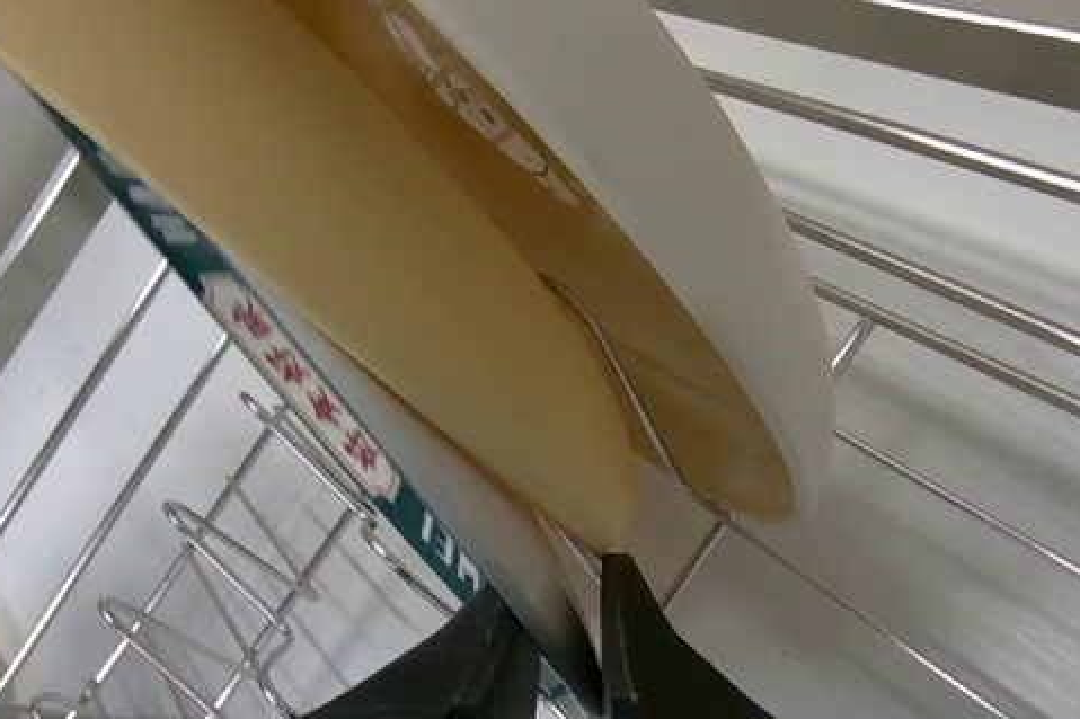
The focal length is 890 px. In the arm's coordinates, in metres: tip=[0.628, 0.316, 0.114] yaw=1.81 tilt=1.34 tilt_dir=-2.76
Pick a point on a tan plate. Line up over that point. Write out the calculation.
Tan plate: pixel (269, 129)
Where the gripper would land: (750, 660)
Gap right in the picture ≈ 0.022 m, after correcting for the viewing angle (in raw pixels, the point is left of the landing spot)
Gap up in the picture ≈ 0.015 m
Picture right, in the arm's axes = (cos(yaw), sin(yaw)) = (cos(1.81), sin(1.81)) = (-0.237, 0.972)
Picture up, in the arm's axes = (-sin(yaw), cos(yaw)) = (-0.972, -0.237)
Move = gap right × picture right + gap up × picture up = 0.022 × (-0.237, 0.972) + 0.015 × (-0.972, -0.237) = (-0.020, 0.018) m
Target = tip + move = (0.628, 0.316) + (-0.020, 0.018) = (0.608, 0.334) m
Distance to move = √((-0.020)² + 0.018²) = 0.027 m
Lined up before moving (within 0.02 m)? 0.027 ≥ 0.02, so no
